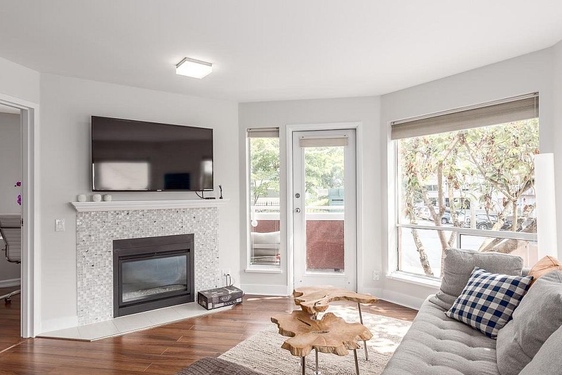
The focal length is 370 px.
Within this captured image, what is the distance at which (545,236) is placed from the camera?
9.24ft

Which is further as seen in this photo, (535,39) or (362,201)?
(362,201)

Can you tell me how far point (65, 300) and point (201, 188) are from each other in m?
1.81

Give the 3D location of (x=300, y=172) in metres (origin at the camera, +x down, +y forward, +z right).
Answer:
(-0.19, 4.81, 0.25)

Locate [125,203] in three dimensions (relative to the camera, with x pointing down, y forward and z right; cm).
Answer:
(17, 394, -165)

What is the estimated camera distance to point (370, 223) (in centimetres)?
463

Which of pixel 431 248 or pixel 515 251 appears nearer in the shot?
pixel 515 251

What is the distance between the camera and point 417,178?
4.34m

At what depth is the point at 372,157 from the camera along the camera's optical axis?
4.64 m

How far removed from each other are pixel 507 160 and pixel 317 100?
2.27 m

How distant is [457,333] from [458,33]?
2156mm

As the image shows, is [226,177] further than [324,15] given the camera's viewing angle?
Yes

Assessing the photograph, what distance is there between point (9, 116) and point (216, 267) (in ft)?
12.6

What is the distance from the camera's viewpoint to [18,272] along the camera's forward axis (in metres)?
5.38

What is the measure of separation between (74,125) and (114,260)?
1447 mm

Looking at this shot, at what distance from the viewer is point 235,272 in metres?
4.81

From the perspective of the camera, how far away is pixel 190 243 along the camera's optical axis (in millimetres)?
4423

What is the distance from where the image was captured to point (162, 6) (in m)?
2.36

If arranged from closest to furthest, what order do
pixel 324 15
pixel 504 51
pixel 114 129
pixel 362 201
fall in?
pixel 324 15, pixel 504 51, pixel 114 129, pixel 362 201

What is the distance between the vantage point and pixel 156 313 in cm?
401

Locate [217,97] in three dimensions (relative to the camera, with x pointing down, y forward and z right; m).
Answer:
(-1.11, 4.62, -0.79)

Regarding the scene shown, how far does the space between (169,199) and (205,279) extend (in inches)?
42.5

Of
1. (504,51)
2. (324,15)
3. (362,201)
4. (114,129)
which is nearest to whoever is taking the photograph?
(324,15)
